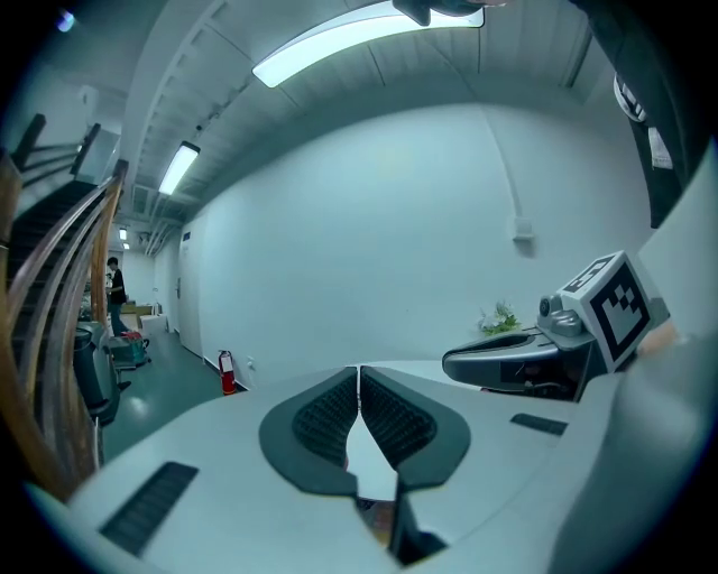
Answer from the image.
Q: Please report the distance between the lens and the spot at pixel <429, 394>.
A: 2.5 inches
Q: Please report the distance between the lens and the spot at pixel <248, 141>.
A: 53.9 inches
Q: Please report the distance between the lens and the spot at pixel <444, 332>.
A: 27.6 inches
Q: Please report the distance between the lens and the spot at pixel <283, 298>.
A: 43.1 inches
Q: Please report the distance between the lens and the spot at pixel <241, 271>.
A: 52.1 inches
